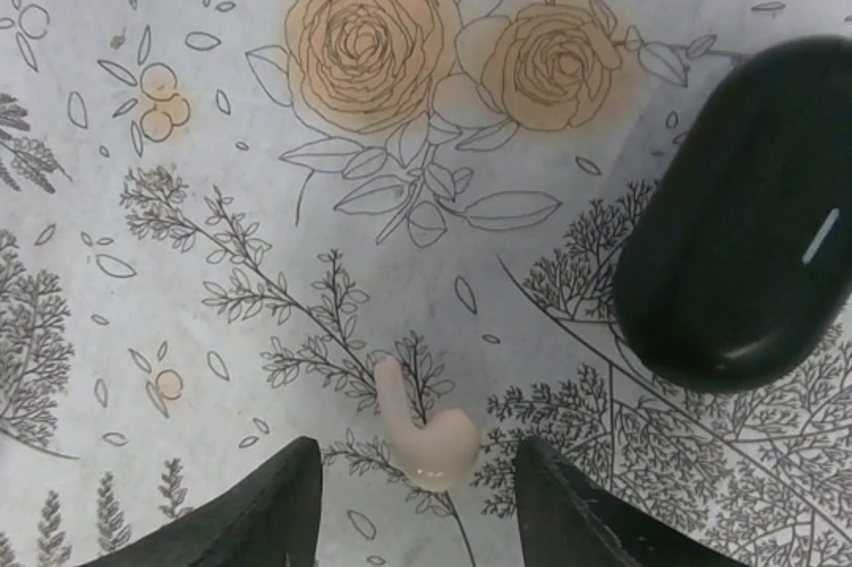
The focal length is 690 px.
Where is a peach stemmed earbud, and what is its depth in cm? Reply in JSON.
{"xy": [435, 449], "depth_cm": 14.8}
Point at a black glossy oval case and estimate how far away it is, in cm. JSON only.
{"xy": [797, 168], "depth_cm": 11.6}
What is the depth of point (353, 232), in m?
0.155
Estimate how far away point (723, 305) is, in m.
0.122
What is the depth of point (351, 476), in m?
0.162
